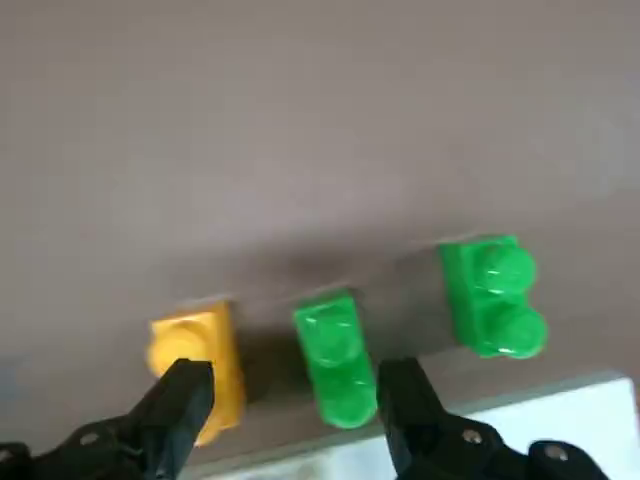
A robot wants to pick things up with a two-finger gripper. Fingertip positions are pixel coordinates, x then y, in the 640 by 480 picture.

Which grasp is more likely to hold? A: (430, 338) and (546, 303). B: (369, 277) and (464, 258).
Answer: A

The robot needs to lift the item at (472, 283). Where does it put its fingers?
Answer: [[428, 297], [541, 293]]

